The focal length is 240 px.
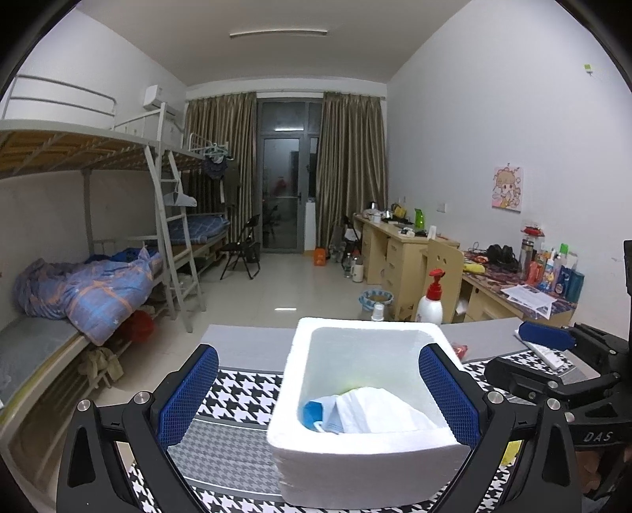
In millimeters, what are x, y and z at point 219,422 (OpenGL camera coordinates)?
(-147, -220, -293)

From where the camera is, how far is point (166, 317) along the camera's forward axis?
74.36 inches

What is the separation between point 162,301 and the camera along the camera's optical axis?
196.7 cm

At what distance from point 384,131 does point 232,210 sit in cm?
281.0

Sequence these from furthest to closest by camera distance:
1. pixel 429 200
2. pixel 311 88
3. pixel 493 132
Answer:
1. pixel 311 88
2. pixel 429 200
3. pixel 493 132

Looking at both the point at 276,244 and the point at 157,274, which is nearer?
the point at 157,274

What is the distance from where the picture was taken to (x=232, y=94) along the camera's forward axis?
298.4 cm

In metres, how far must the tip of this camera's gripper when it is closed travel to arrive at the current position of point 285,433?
0.076

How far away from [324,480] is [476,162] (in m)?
2.139

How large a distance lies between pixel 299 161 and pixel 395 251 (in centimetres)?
249.8

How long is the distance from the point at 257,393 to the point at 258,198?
3.771m

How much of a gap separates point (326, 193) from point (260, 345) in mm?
3472

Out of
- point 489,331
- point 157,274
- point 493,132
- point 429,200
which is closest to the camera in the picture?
point 489,331

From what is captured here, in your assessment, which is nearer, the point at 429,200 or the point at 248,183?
the point at 429,200

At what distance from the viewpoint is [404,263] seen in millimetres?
1830

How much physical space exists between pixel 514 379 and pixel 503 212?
1.740 meters

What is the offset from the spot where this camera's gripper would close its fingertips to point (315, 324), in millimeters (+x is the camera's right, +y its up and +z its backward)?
(-4, -23, -149)

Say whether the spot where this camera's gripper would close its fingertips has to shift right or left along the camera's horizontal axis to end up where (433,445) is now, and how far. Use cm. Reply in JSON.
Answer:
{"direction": "right", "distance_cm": 7.9}

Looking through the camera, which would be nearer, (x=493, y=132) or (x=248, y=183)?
(x=493, y=132)

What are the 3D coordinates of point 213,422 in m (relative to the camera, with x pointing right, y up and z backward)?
(-0.156, -0.221, -0.291)

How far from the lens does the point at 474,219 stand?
64.48 inches

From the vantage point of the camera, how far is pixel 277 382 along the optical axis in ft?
1.284

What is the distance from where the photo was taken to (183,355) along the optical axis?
1.455 meters

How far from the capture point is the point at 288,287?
270.9 centimetres

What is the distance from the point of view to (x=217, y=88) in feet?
9.642

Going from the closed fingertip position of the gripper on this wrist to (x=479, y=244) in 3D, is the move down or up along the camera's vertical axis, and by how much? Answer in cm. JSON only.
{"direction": "up", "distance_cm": 27.0}

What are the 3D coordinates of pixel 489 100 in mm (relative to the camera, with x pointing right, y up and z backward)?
(1302, 1328, -1131)
